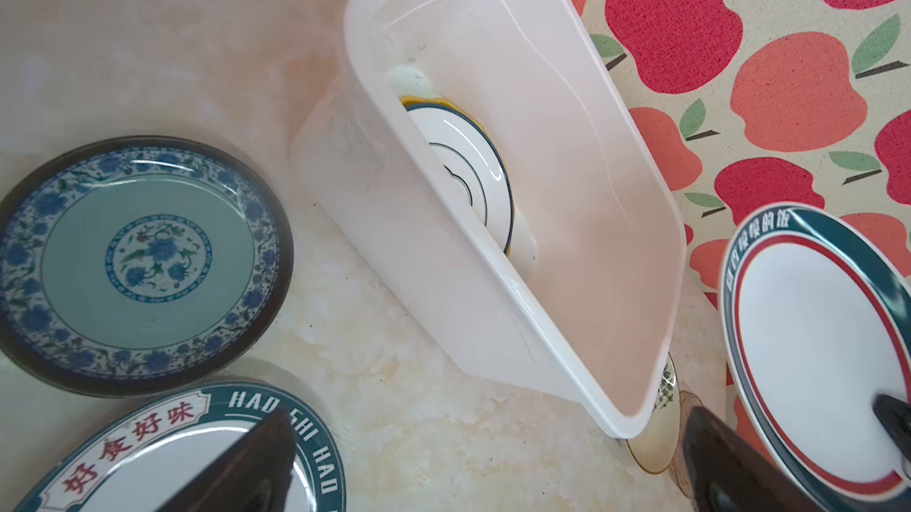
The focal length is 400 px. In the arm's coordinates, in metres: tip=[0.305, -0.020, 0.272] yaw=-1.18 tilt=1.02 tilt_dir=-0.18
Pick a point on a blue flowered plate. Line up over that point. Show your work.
Blue flowered plate: pixel (133, 267)
Spot straight below the gripper: (240, 375)
Offset right in the image ≈ -0.070 m
Offset up in the image ≈ 0.063 m
Image right, in the arm's axes = (cos(yaw), sin(yaw)) = (cos(-1.18), sin(-1.18)) = (0.381, -0.925)
Image up, in the arm's axes = (-sin(yaw), cos(yaw)) = (0.925, 0.381)
Move = offset right × image right + offset up × image up = -0.070 × (0.381, -0.925) + 0.063 × (0.925, 0.381) = (0.032, 0.089) m
New position = tip + move = (0.305, -0.020) + (0.032, 0.089) = (0.337, 0.069) m
Length of the move = √(0.032² + 0.089²) = 0.095 m
Lined up to begin with (within 0.02 m)? 0.095 ≥ 0.02, so no
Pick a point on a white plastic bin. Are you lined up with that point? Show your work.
White plastic bin: pixel (468, 13)
Spot straight below the gripper: (240, 375)
Offset right in the image ≈ 0.117 m
Offset up in the image ≈ 0.294 m
Image right, in the arm's axes = (cos(yaw), sin(yaw)) = (cos(-1.18), sin(-1.18)) = (0.381, -0.925)
Image up, in the arm's axes = (-sin(yaw), cos(yaw)) = (0.925, 0.381)
Move = offset right × image right + offset up × image up = 0.117 × (0.381, -0.925) + 0.294 × (0.925, 0.381) = (0.317, 0.004) m
New position = tip + move = (0.305, -0.020) + (0.317, 0.004) = (0.622, -0.016) m
Length of the move = √(0.317² + 0.004²) = 0.317 m
Lined up (within 0.02 m)? 0.317 ≥ 0.02, so no
